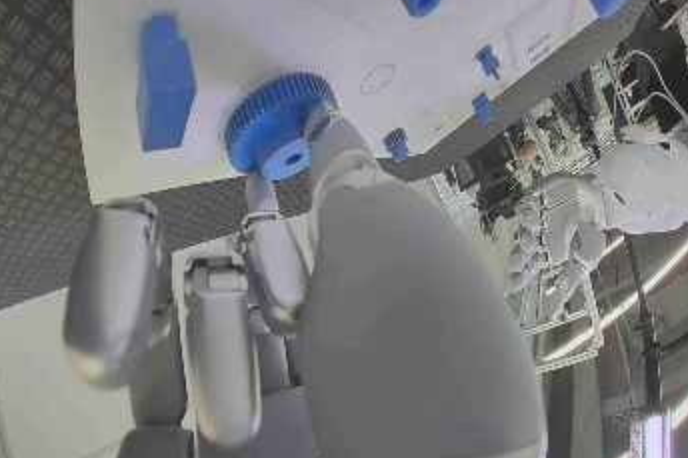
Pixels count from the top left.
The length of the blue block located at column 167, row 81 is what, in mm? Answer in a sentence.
The estimate for the length of the blue block located at column 167, row 81 is 33mm.
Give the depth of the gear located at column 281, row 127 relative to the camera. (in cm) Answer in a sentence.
The depth of the gear located at column 281, row 127 is 12.4cm.
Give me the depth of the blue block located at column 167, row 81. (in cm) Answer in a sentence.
Relative to the camera, the blue block located at column 167, row 81 sits at a depth of 5.6cm.
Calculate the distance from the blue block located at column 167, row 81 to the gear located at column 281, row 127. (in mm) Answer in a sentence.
A straight line from the blue block located at column 167, row 81 to the gear located at column 281, row 127 would be 70mm long.
